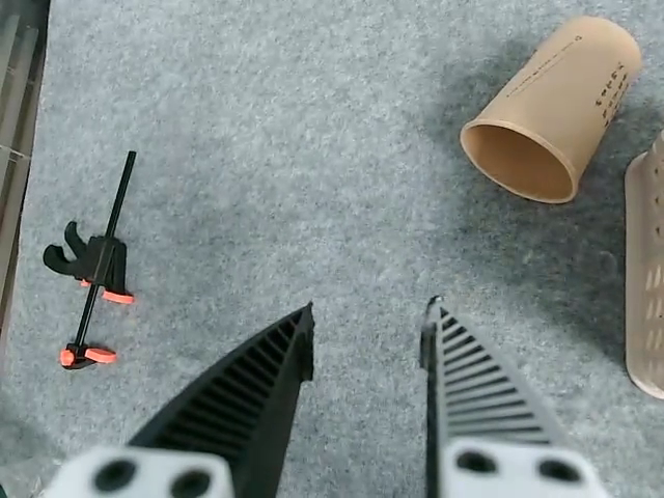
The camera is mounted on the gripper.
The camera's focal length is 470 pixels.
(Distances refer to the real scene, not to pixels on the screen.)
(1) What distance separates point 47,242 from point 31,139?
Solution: Somewhere around 11.2 cm.
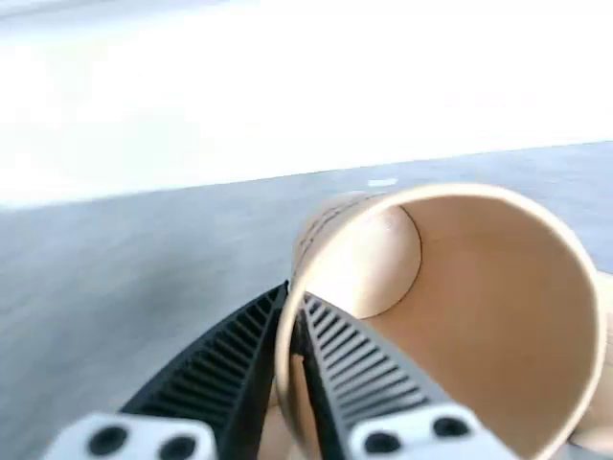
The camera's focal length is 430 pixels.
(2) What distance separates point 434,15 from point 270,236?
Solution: Somewhere around 25.0 cm.
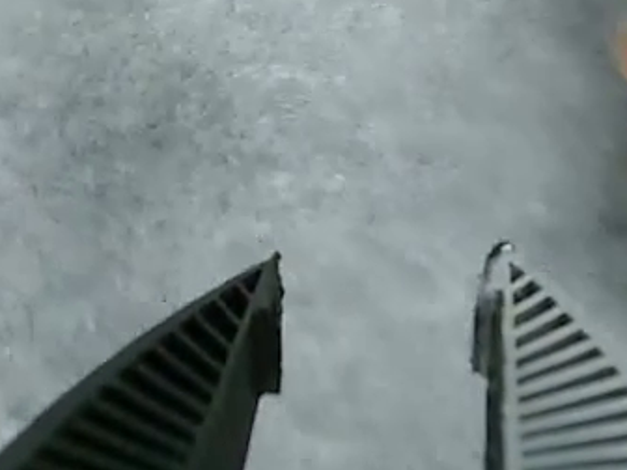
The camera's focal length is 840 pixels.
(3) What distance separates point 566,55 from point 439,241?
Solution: Somewhere around 7.6 cm.
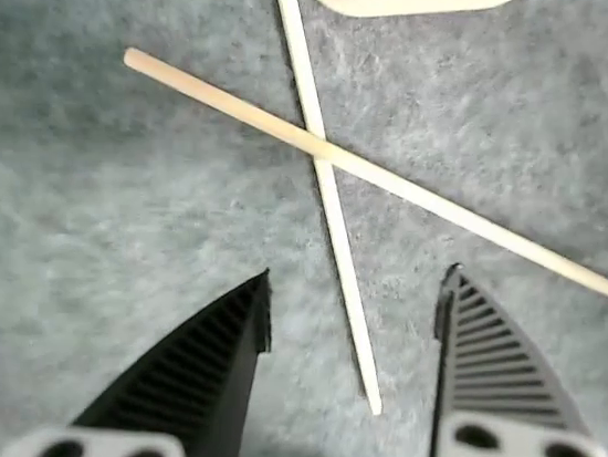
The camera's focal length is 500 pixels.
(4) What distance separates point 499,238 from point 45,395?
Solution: Somewhere around 18.8 cm.
